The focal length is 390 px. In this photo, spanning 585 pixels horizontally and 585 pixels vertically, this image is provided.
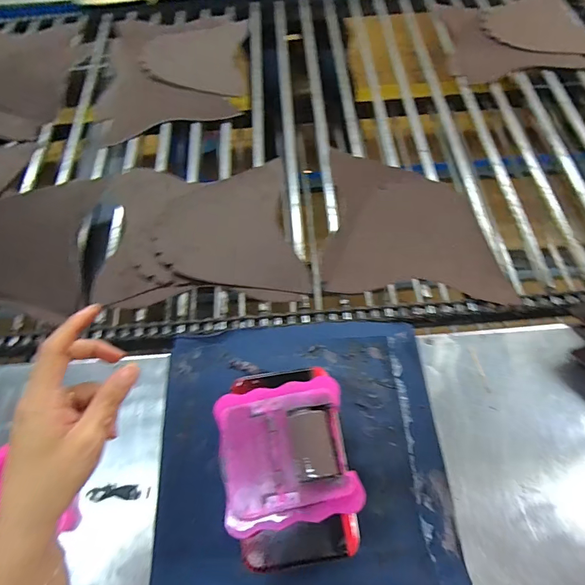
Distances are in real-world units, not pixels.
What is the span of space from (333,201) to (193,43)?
1.611 feet

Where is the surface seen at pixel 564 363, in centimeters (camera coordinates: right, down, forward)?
(32.8, 8.6, 46.6)

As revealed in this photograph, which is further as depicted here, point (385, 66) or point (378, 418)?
point (385, 66)

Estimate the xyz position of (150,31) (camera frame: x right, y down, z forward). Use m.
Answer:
(-0.298, -0.546, 0.806)

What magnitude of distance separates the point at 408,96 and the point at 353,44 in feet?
0.642

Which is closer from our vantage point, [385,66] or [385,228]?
[385,228]

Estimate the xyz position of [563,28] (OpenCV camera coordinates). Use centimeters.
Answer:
(55.1, -53.8, 78.4)

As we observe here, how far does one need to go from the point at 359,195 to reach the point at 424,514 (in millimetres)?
444

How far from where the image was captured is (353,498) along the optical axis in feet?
0.986

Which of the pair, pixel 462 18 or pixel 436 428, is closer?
pixel 436 428

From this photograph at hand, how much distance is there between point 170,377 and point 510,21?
93.9cm

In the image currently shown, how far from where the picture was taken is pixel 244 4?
88.4 centimetres

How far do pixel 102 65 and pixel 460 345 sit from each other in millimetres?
892

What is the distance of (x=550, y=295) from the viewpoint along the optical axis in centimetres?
53.0

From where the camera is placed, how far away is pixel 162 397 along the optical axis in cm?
46.5

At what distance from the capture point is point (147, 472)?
0.427 meters

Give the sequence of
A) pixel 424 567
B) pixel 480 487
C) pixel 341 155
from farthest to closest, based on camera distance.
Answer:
pixel 341 155 > pixel 480 487 > pixel 424 567

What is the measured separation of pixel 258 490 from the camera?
11.78 inches

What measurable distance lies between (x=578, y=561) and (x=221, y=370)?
41.9cm

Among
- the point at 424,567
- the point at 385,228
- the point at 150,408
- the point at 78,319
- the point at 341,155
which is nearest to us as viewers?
the point at 78,319

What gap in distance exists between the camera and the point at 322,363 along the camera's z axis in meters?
0.471

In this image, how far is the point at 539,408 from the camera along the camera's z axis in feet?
1.478

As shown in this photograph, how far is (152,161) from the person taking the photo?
0.680m
